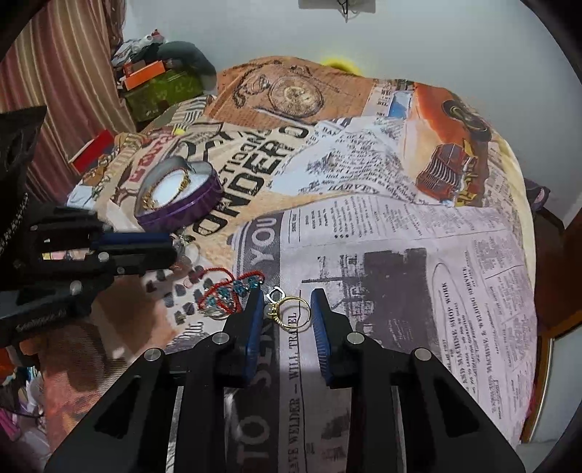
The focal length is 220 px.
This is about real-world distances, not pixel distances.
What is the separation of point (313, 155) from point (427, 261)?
0.588 feet

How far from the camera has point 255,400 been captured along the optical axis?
9.2cm

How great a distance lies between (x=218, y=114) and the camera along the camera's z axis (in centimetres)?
45.7

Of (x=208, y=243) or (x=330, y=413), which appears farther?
(x=208, y=243)

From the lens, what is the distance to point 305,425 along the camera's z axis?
3.26 inches

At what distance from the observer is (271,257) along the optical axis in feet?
0.49

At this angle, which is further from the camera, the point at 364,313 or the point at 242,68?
the point at 242,68

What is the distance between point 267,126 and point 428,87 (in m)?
0.49

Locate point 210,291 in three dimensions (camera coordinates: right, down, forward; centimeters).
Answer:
(-4.8, 3.3, 13.9)

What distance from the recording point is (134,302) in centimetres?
13.0

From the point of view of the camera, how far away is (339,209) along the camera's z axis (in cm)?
16.7

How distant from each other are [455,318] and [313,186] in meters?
0.18

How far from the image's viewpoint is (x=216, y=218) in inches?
8.83

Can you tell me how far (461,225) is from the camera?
0.17 metres

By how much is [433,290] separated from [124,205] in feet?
1.16

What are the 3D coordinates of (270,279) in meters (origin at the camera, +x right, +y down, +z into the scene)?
(-0.008, 0.025, 0.144)

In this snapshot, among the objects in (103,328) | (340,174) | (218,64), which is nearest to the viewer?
(103,328)

